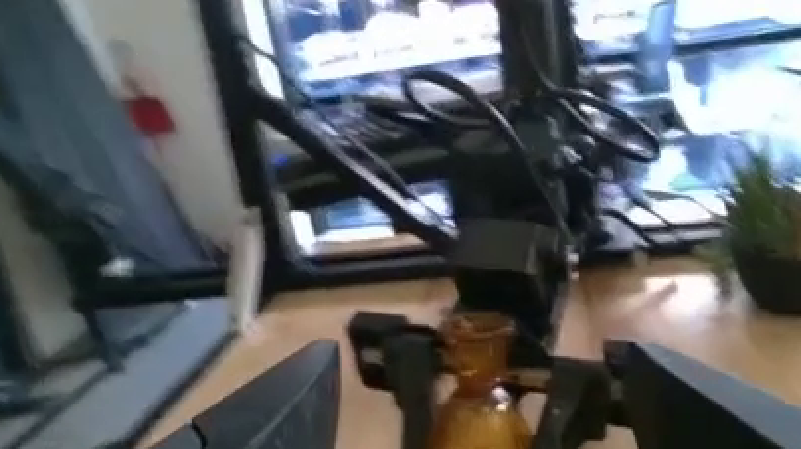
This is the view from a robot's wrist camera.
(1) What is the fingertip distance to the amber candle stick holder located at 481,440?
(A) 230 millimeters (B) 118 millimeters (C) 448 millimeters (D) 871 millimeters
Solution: (A) 230 millimeters
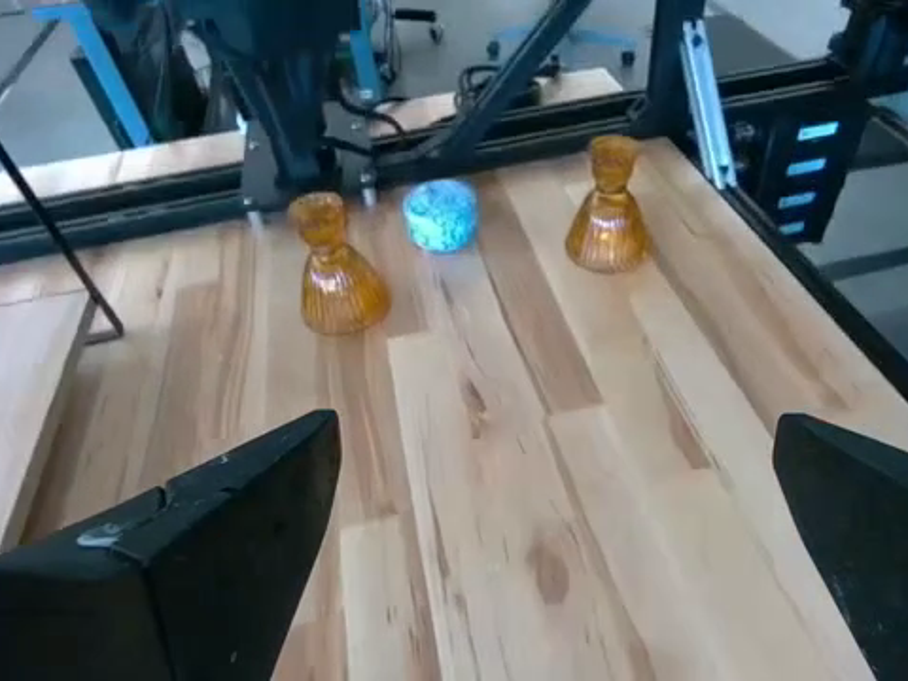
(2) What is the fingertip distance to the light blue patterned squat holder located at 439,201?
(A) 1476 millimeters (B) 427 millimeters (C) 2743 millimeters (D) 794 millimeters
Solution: (B) 427 millimeters
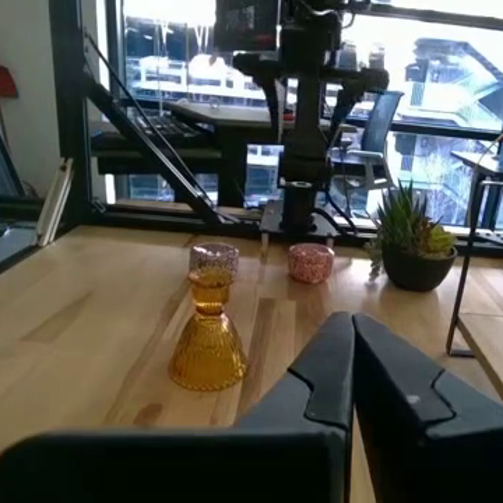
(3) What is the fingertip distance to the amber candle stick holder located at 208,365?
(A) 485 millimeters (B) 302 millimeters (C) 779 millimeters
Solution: (B) 302 millimeters
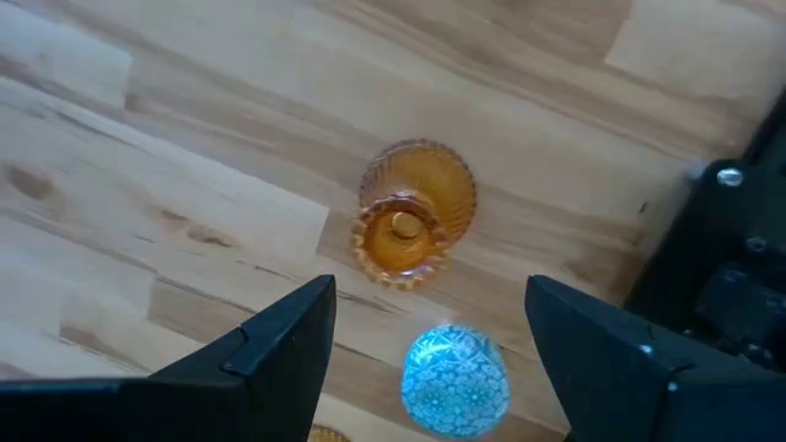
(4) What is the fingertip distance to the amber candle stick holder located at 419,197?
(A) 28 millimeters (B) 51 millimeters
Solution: (B) 51 millimeters
